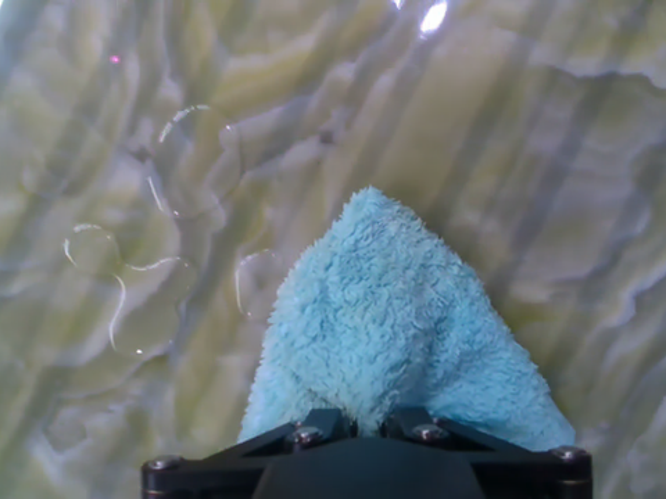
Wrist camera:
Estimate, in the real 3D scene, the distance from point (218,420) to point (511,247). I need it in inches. 6.0in
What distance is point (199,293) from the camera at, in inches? 11.2in
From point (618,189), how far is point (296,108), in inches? 5.9in
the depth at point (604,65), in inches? 10.9in
